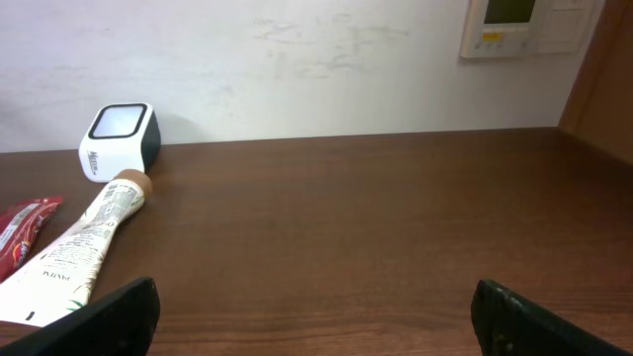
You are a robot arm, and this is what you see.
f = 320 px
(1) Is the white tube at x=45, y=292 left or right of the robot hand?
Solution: left
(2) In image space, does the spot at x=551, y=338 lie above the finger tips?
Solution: no
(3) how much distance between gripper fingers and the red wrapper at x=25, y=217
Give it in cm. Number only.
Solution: 43.7
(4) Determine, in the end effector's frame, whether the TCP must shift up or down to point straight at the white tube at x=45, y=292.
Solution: down
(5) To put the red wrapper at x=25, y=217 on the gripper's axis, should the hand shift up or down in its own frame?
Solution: down
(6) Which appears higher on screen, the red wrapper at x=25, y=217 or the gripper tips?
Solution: the red wrapper at x=25, y=217
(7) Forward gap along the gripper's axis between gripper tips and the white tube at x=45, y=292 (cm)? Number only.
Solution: 13.9
